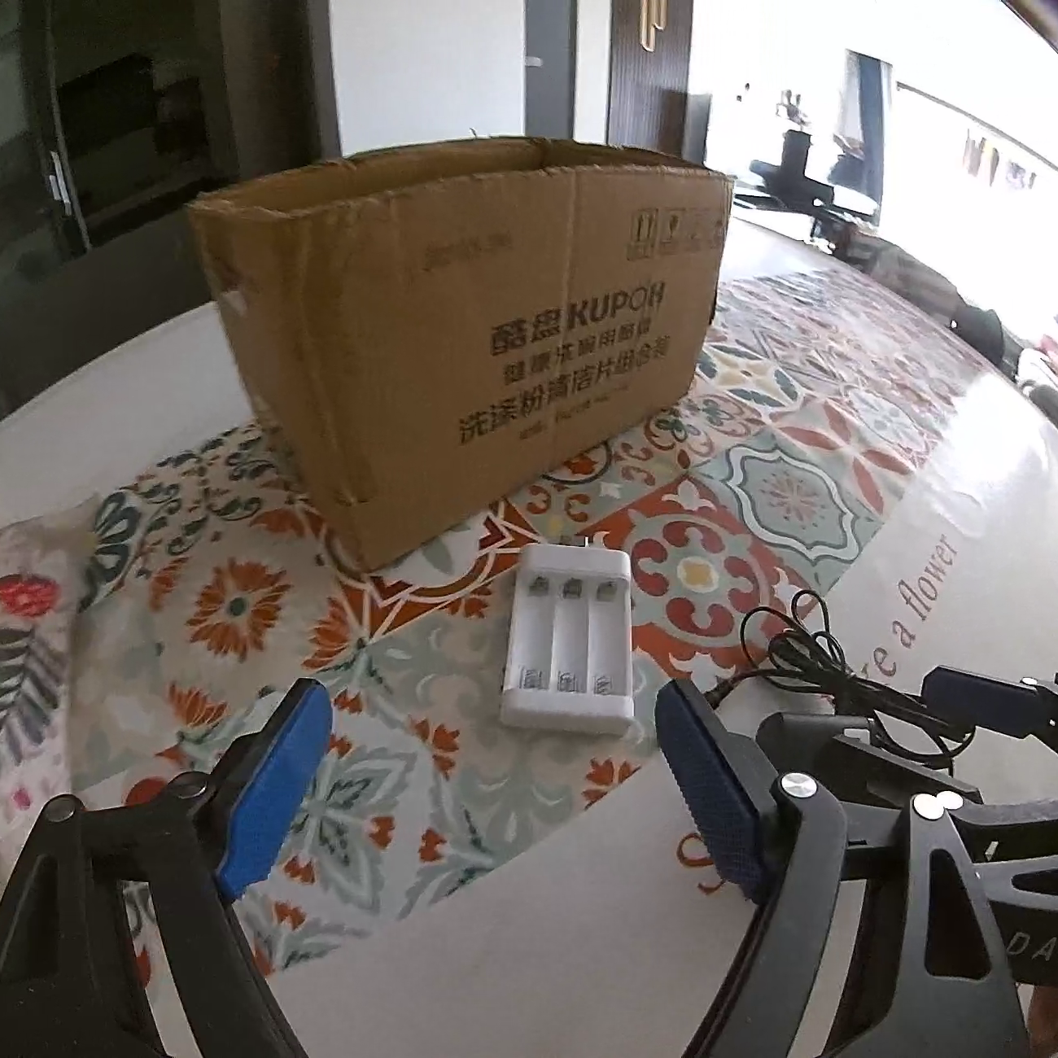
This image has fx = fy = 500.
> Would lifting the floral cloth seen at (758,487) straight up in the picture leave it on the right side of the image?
yes
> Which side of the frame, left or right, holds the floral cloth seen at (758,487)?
right
